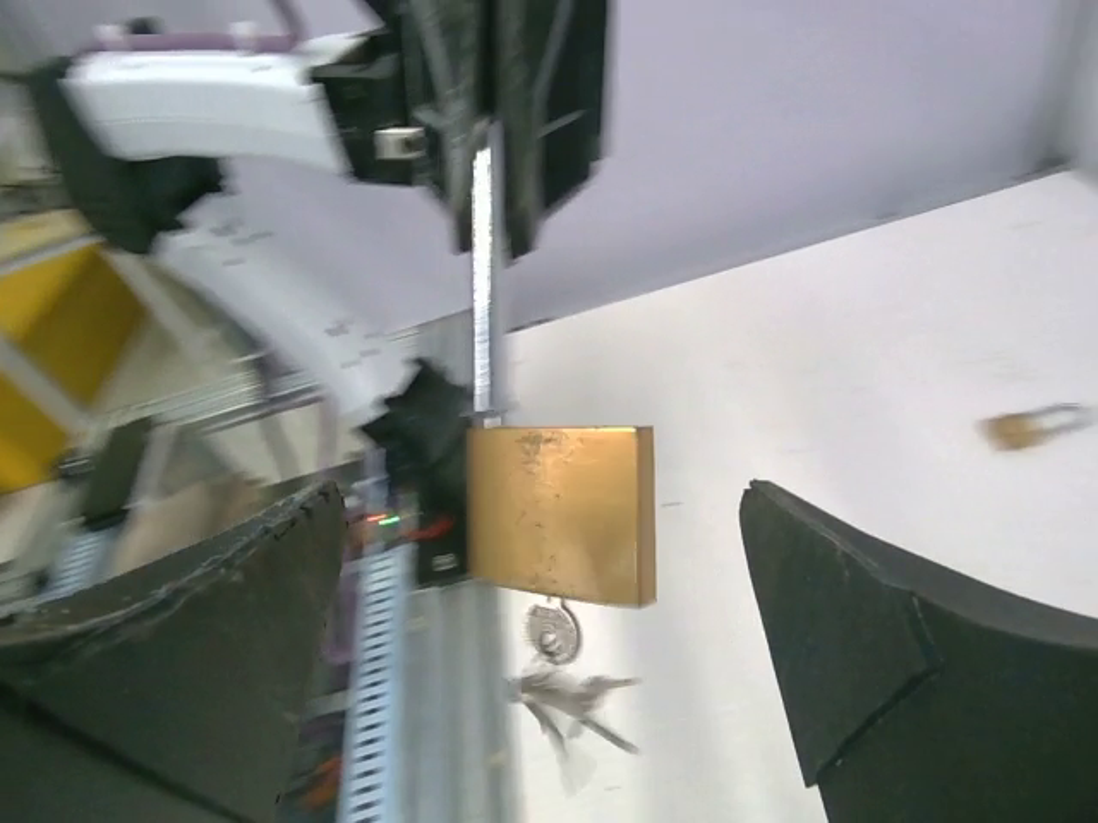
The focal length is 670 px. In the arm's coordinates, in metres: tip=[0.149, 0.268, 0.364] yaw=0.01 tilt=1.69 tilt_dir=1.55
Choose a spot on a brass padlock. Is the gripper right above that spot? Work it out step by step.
Brass padlock: pixel (561, 498)
Going straight down, the gripper lands at: (572, 558)
Offset right in the image ≈ 0.000 m
Offset up in the image ≈ 0.012 m
Image right, in the arm's axes = (cos(yaw), sin(yaw)) = (cos(0.01), sin(0.01)) = (1.000, 0.010)
Image up, in the arm's axes = (-sin(yaw), cos(yaw)) = (-0.010, 1.000)
Move = offset right * image right + offset up * image up = 0.000 * (1.000, 0.010) + 0.012 * (-0.010, 1.000) = (0.000, 0.012) m
New position = tip + move = (0.149, 0.268) + (0.000, 0.012) = (0.149, 0.280) m
Distance to move = sqrt(0.000^2 + 0.012^2) = 0.012 m
Lined up (within 0.02 m)? 0.012 < 0.02, so yes
